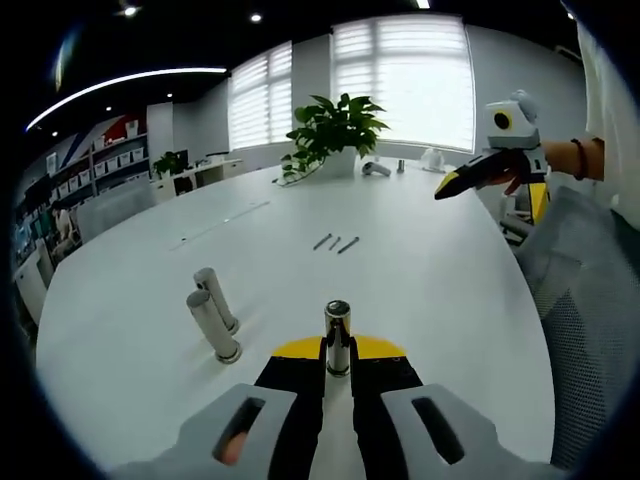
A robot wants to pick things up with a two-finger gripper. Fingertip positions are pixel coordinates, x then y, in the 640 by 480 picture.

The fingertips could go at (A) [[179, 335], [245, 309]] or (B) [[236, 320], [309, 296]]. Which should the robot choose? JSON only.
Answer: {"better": "A", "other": "misses"}

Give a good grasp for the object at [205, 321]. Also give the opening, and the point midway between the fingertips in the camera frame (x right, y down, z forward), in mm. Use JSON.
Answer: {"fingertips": [[194, 332], [232, 322]], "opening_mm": 34, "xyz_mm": [-92, 64, 133]}

